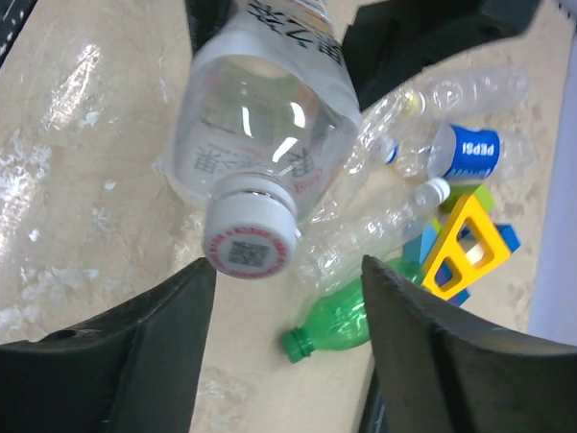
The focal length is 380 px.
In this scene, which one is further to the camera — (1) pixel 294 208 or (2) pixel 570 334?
(2) pixel 570 334

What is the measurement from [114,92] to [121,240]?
0.431 feet

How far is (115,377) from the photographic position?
0.233ft

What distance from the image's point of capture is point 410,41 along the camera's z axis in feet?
0.47

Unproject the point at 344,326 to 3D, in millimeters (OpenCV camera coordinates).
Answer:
(53, 105, 358)

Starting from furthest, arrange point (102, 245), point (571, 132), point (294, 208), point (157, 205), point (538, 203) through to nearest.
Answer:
1. point (571, 132)
2. point (538, 203)
3. point (157, 205)
4. point (102, 245)
5. point (294, 208)

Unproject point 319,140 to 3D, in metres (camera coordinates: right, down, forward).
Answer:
(0.012, -0.029, 0.146)

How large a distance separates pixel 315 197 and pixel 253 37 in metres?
0.07

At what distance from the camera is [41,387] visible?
0.05m

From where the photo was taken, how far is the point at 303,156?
0.14m

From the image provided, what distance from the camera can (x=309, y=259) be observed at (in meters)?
0.36

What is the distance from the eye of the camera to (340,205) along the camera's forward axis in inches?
14.80

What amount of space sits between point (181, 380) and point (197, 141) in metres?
0.08

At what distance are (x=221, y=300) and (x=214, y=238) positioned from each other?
0.848 ft

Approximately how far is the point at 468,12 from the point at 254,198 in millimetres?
90

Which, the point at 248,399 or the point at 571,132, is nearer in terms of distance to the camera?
the point at 248,399

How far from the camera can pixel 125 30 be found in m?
0.34

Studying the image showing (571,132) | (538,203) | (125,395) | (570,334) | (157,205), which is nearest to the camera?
(125,395)

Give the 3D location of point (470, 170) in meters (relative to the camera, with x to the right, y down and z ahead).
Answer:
(0.226, -0.057, 0.465)

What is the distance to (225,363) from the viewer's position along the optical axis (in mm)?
356

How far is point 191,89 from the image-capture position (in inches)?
5.45

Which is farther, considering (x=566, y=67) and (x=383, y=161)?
(x=566, y=67)

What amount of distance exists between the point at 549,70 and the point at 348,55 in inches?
24.85
